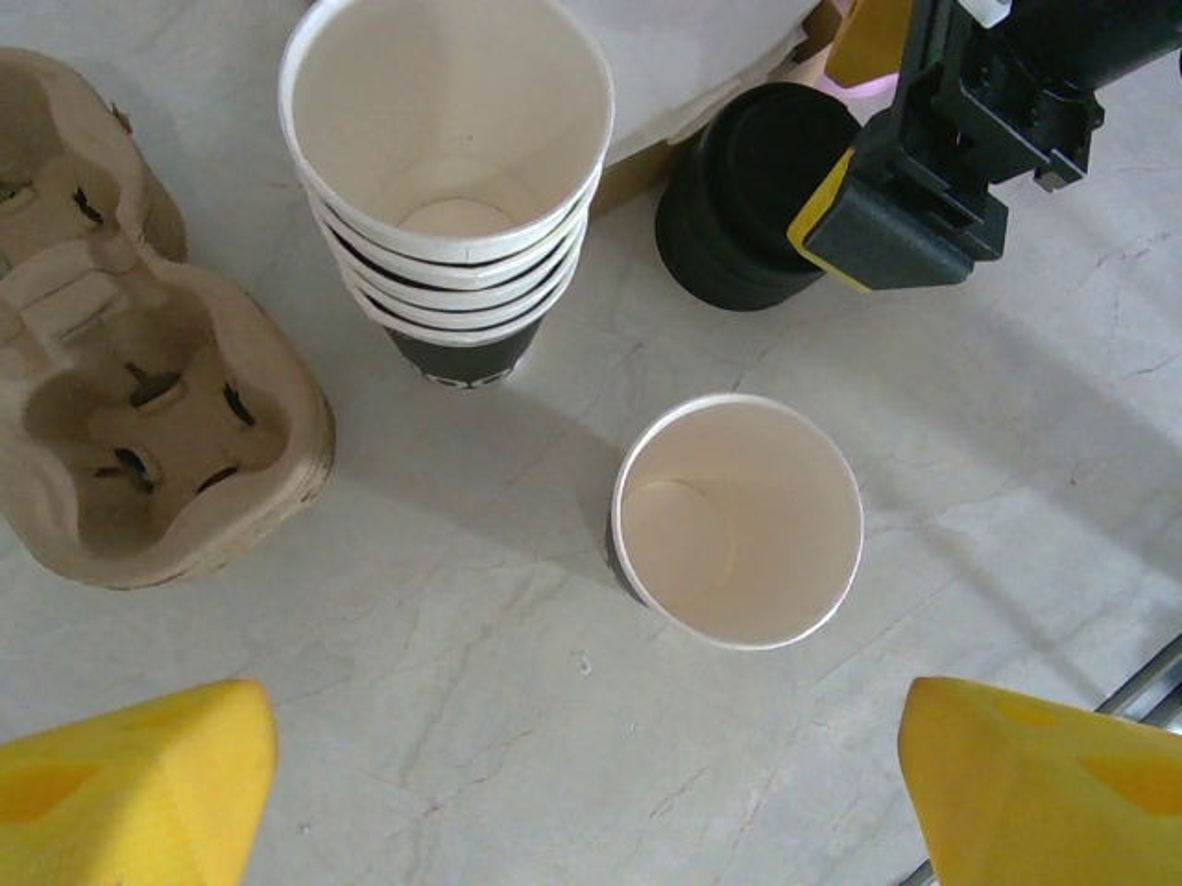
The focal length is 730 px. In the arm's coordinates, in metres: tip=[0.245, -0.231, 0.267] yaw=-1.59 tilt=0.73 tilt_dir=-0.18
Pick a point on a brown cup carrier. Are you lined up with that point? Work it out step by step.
Brown cup carrier: pixel (167, 423)
Spot straight below the gripper: (506, 665)
Offset right in the image ~ -0.144 m
Offset up in the image ~ 0.097 m
Image right, in the arm's axes = (cos(yaw), sin(yaw)) = (cos(-1.59), sin(-1.59)) = (-0.019, -1.000)
Image up, in the arm's axes = (-sin(yaw), cos(yaw)) = (1.000, -0.019)
Move = offset right * image right + offset up * image up = -0.144 * (-0.019, -1.000) + 0.097 * (1.000, -0.019) = (0.100, 0.142) m
Target = tip + move = (0.245, -0.231) + (0.100, 0.142) = (0.345, -0.089) m
Length of the move = sqrt(0.100**2 + 0.142**2) = 0.174 m
Lined up (within 0.02 m)? 0.174 >= 0.02, so no
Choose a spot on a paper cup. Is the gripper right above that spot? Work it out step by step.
Paper cup: pixel (735, 502)
Spot straight below the gripper: (506, 665)
Offset right in the image ~ 0.106 m
Offset up in the image ~ 0.074 m
Image right, in the arm's axes = (cos(yaw), sin(yaw)) = (cos(-1.59), sin(-1.59)) = (-0.019, -1.000)
Image up, in the arm's axes = (-sin(yaw), cos(yaw)) = (1.000, -0.019)
Move = offset right * image right + offset up * image up = 0.106 * (-0.019, -1.000) + 0.074 * (1.000, -0.019) = (0.072, -0.107) m
Target = tip + move = (0.245, -0.231) + (0.072, -0.107) = (0.317, -0.338) m
Length of the move = sqrt(0.072**2 + (-0.107)**2) = 0.129 m
Lined up (within 0.02 m)? 0.129 >= 0.02, so no
